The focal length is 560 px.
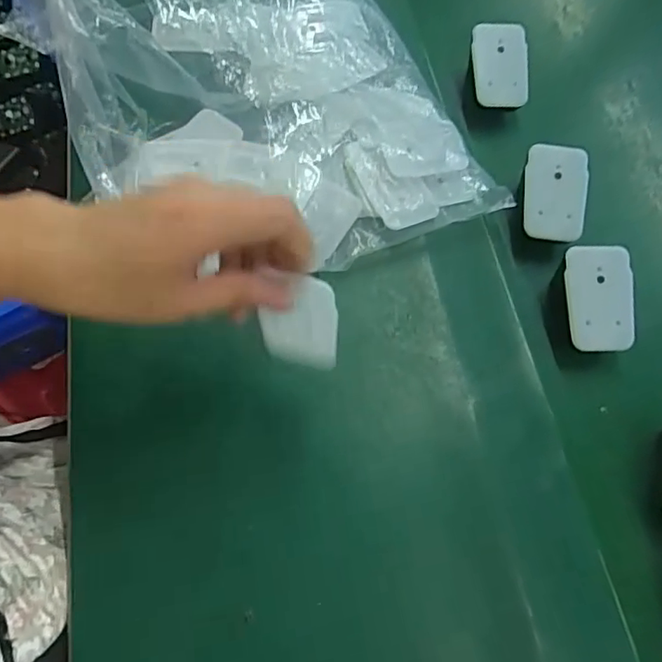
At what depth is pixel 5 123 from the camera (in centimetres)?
58.5

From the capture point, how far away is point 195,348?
35.9cm

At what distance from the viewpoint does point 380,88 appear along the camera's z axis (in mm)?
427

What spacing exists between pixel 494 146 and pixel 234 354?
0.892 feet

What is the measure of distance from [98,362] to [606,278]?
33.0 cm

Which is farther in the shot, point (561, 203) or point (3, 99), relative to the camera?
point (3, 99)

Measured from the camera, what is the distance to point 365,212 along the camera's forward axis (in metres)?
0.40

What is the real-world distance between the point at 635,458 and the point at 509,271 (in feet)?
0.48

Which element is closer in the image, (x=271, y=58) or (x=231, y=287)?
(x=231, y=287)

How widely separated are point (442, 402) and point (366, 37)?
0.945 feet

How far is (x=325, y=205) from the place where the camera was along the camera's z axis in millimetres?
376

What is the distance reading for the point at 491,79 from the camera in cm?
42.6

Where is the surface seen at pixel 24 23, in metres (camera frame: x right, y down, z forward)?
(-0.234, -0.235, 0.426)

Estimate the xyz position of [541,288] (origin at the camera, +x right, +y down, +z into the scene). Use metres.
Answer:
(0.149, -0.030, 0.395)

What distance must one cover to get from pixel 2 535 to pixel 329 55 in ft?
1.27

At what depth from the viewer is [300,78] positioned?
1.366ft

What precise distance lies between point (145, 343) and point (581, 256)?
286mm

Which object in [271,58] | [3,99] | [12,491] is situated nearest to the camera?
[12,491]

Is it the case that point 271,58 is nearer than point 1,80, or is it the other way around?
point 271,58

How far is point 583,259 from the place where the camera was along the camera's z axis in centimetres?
36.1

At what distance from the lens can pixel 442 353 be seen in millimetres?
368

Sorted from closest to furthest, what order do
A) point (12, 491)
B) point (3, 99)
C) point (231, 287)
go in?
point (231, 287) → point (12, 491) → point (3, 99)

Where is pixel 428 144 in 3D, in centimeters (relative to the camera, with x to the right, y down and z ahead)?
(6.9, -13.2, 39.6)
